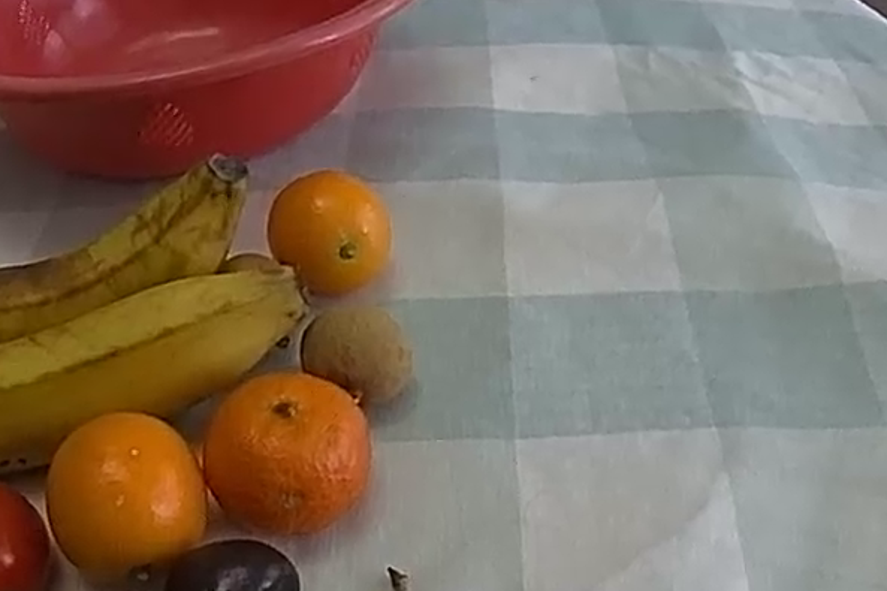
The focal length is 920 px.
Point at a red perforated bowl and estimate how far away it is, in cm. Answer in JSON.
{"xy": [178, 27], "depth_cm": 38.9}
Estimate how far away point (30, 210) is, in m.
0.309
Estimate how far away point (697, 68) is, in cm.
36.7
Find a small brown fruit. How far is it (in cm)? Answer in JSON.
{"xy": [358, 352], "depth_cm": 22.9}
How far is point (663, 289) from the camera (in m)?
0.270
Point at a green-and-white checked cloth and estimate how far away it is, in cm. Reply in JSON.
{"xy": [657, 259], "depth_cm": 27.9}
